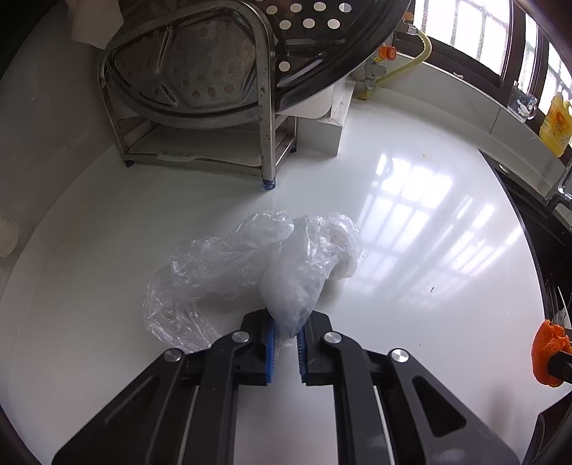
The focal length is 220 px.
Question: What's the distance from my viewpoint to the spot at pixel (341,323)?
Answer: 12.6 centimetres

Question: Checking: how far is the spot at pixel (415,220) from my camera right now?
Answer: 18.0 centimetres

Question: Tell me how far it is between the spot at pixel (445,323) and the spot at pixel (180,292).
Answer: 18.6 centimetres

Question: Please report the distance between the lens and the spot at pixel (180,292).
Answer: 12.2 centimetres

Question: Compute the depth of the spot at pixel (237,54) in camera coordinates.
Answer: 11.2 centimetres

Question: From the spot at pixel (251,378), how far is the spot at pixel (237,54)?
Answer: 18.8 centimetres

Question: distance camera the spot at pixel (445,323)
Answer: 12.1 centimetres

Question: Range to the spot at pixel (251,378)?
Answer: 6.6 centimetres

